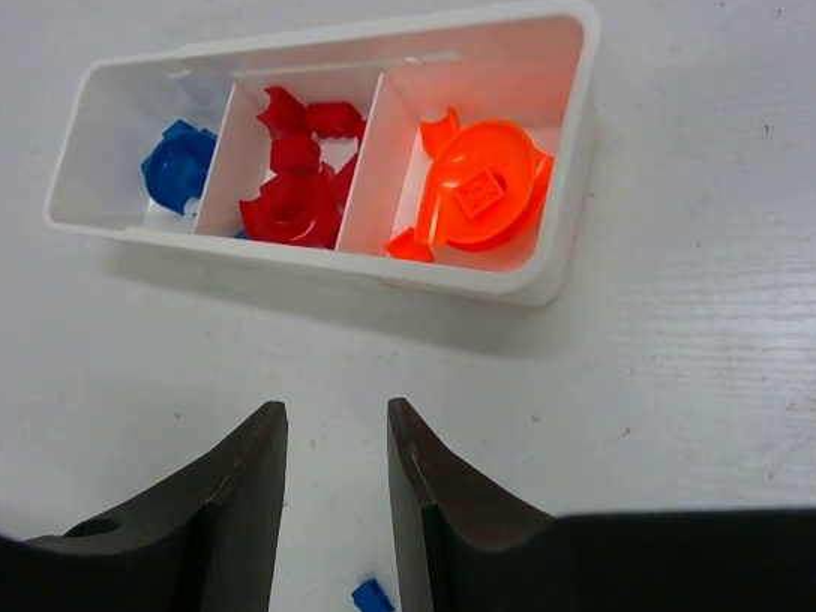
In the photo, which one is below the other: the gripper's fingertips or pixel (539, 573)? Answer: Pixel (539, 573)
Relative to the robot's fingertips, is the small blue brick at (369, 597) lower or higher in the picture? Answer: Lower
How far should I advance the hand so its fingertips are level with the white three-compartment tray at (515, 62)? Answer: 0.131 meters
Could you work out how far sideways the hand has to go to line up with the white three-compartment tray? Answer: 0.063 meters right
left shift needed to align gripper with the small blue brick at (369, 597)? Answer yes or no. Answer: No
